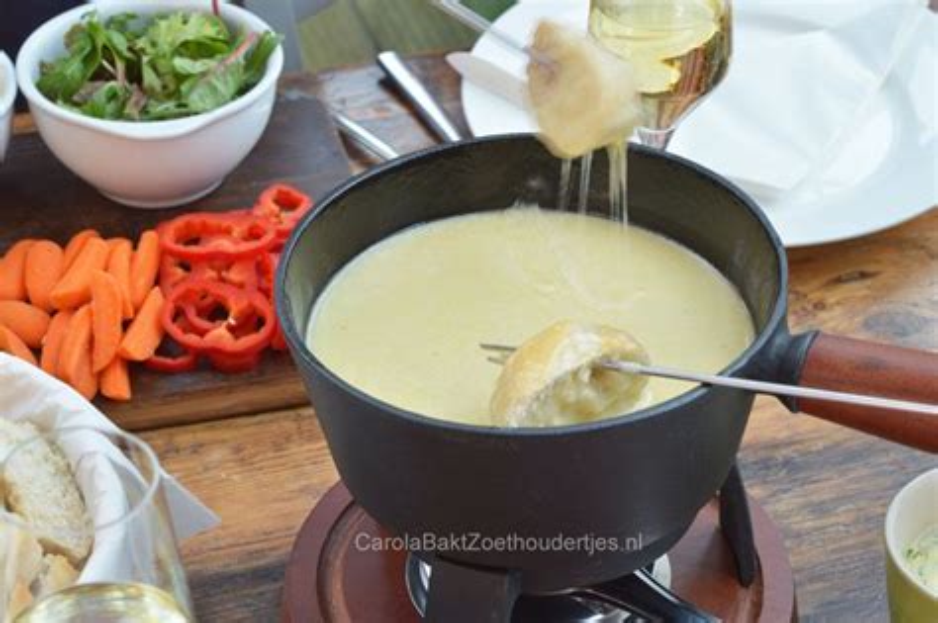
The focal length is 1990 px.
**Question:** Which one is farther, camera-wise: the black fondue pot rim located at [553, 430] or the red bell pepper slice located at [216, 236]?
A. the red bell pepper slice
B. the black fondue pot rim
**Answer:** A

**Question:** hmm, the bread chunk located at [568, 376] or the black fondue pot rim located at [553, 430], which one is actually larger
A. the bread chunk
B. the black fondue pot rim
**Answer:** B

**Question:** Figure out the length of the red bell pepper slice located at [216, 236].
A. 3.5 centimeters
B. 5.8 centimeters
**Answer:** B

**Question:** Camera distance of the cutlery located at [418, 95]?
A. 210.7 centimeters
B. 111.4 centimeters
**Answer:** B

